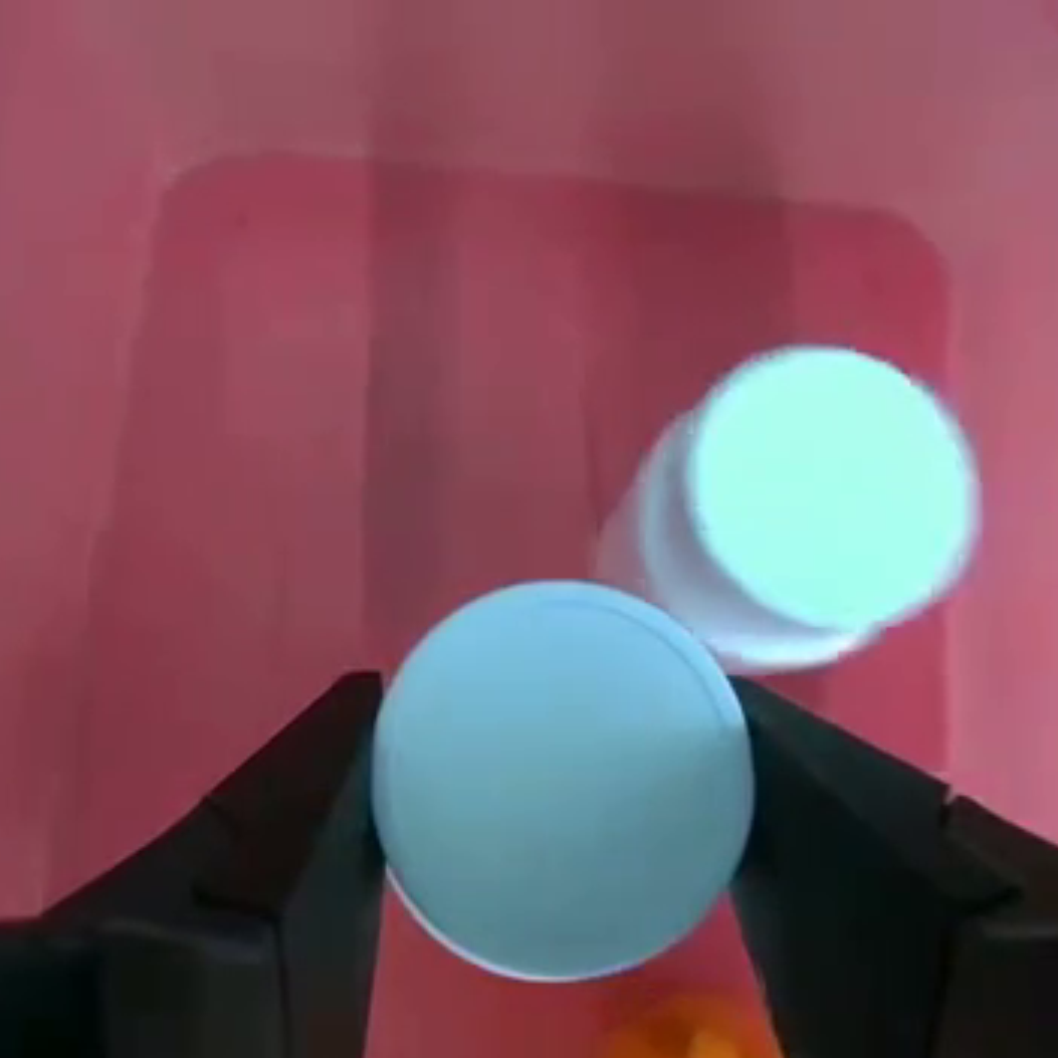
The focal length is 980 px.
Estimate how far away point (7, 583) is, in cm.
18.8
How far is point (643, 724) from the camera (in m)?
0.089
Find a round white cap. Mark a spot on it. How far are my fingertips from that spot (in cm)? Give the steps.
Where the fingertips would meet: pixel (568, 713), depth ≈ 10.9 cm
Round white cap: pixel (562, 767), depth ≈ 8.9 cm
Ahead = object depth - fingertip depth = 8.9 - 10.9 = -2.0 cm
Right of the fingertips ≈ -0.3 cm
Down from the fingertips ≈ 0.1 cm
Distance = sqrt(ahead^2 + right^2 + down^2) = sqrt((-2.0)^2 + (-0.3)^2 + 0.1^2) = 2.0 cm
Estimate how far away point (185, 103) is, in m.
0.209
